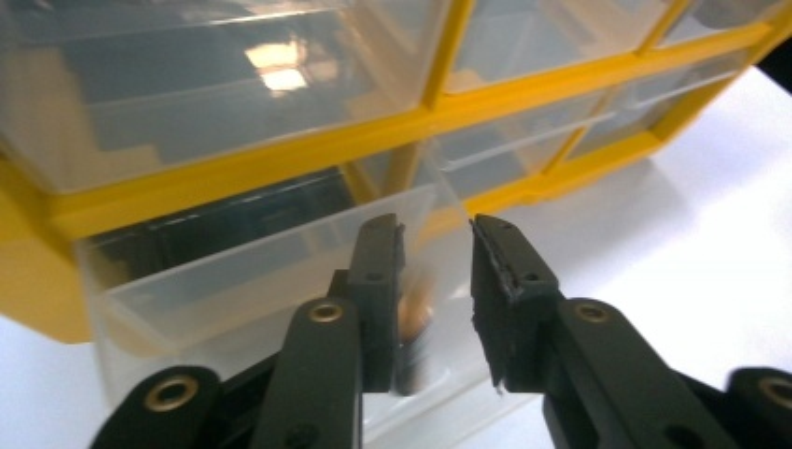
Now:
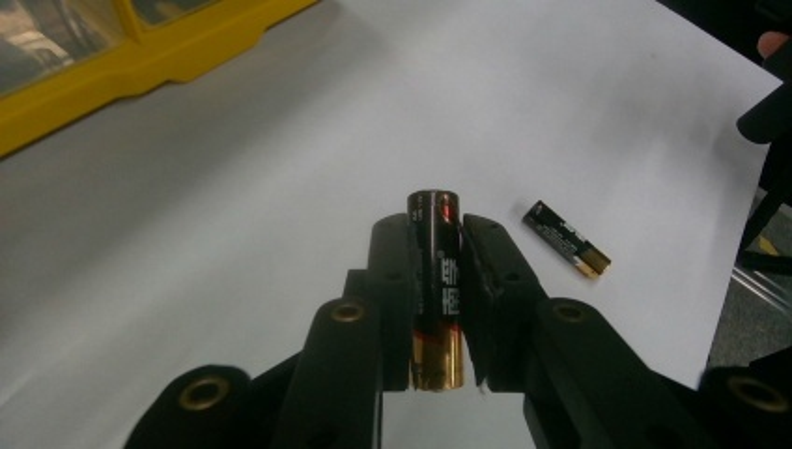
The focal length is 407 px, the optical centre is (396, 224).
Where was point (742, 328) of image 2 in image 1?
out of view
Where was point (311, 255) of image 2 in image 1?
hidden
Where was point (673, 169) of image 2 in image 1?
out of view
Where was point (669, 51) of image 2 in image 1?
out of view
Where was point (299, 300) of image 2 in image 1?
hidden
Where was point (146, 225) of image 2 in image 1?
hidden
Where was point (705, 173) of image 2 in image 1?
out of view
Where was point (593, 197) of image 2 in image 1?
out of view
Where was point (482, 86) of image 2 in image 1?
[765, 263]
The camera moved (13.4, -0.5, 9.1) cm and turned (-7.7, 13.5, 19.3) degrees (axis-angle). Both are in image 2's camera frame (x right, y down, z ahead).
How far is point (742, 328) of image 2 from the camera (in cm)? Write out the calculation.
Same point in image 1: out of view, so can't triangulate
Depth by eye ≈ 94.3 cm
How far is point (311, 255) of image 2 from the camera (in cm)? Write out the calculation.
Same point in image 1: hidden, so can't triangulate
Depth by eye ≈ 18.9 cm
